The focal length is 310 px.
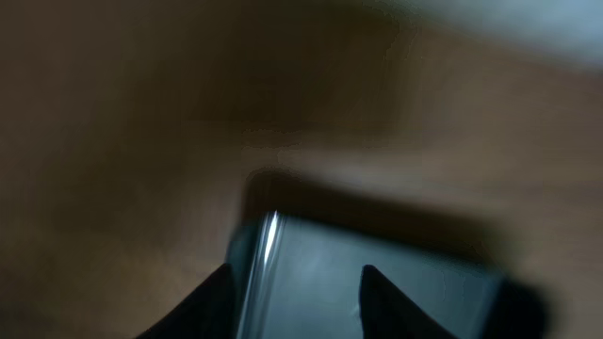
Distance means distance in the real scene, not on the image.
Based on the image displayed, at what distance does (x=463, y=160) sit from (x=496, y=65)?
6.5 centimetres

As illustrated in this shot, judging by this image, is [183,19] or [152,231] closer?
[183,19]

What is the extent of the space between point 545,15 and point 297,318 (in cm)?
24.9

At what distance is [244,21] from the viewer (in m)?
0.20

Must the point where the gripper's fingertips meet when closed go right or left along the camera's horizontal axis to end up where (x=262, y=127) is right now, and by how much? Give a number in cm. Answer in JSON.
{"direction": "left", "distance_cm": 2.4}

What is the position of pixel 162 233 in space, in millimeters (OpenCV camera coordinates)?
(-101, 48, 230)

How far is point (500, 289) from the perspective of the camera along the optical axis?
0.22 m

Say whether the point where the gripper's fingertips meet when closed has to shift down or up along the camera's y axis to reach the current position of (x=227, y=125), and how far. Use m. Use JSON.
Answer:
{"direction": "up", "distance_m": 0.067}

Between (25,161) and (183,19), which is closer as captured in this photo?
(183,19)

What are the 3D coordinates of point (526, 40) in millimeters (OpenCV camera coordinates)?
(144, -82, 190)

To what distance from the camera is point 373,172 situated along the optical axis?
0.702 ft

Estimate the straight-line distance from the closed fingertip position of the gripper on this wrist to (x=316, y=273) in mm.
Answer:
132

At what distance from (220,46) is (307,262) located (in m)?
0.16

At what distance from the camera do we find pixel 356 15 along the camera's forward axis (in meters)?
0.20

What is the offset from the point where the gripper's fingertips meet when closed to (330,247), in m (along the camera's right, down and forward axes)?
(0.024, 0.020, 0.124)

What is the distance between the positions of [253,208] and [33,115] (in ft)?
0.58

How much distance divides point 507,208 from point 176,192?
0.24 metres

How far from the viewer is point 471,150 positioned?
0.21m

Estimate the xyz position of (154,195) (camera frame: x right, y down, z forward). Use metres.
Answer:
(-0.106, 0.019, 0.226)

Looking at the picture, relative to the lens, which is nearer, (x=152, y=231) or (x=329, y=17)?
(x=329, y=17)

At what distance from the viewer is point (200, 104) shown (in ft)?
0.70

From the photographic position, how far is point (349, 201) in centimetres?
21.7

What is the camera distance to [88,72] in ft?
0.71

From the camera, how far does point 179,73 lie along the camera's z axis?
0.699 feet

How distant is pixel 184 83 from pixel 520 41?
224mm
